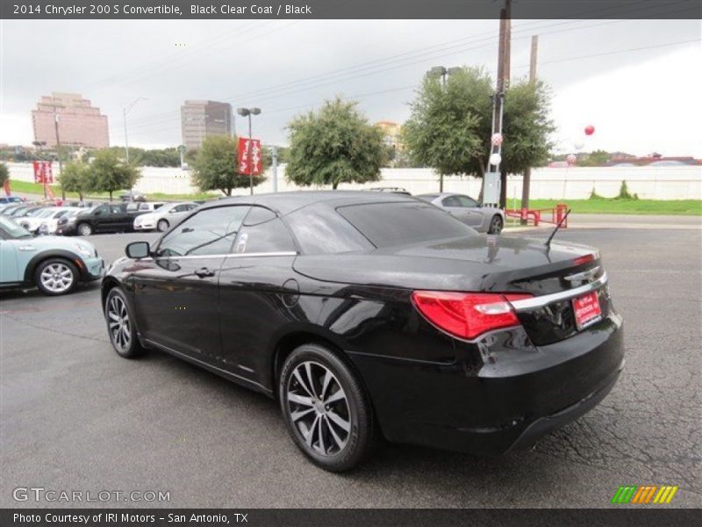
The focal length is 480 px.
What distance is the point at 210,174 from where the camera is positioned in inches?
1532

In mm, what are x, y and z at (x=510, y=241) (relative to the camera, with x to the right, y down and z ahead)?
(1012, -137, 3057)

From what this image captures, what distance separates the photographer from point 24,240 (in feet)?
26.5

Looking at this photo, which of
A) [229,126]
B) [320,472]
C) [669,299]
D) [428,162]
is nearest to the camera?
[320,472]

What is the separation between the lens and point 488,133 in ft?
71.8

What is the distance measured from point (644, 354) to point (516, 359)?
10.1ft

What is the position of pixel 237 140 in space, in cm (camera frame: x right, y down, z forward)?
(-957, -1031, 4053)

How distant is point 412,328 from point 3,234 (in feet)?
27.3

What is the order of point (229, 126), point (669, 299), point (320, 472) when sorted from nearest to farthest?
point (320, 472)
point (669, 299)
point (229, 126)

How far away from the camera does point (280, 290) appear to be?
2.91 m

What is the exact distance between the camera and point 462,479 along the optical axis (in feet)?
8.73

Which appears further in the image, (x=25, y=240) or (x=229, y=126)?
(x=229, y=126)

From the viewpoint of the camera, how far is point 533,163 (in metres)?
21.9

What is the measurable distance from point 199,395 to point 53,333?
3193mm

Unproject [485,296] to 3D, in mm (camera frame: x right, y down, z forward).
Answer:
(623, 152, 2225)

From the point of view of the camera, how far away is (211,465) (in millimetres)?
2893

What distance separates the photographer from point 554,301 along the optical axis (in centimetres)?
240

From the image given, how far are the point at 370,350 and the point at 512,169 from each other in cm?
2198

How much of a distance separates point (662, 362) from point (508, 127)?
18989mm

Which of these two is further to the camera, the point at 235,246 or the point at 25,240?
the point at 25,240

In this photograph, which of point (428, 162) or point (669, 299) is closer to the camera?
point (669, 299)

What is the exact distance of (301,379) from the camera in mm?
2863

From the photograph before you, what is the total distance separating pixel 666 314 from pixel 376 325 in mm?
5171
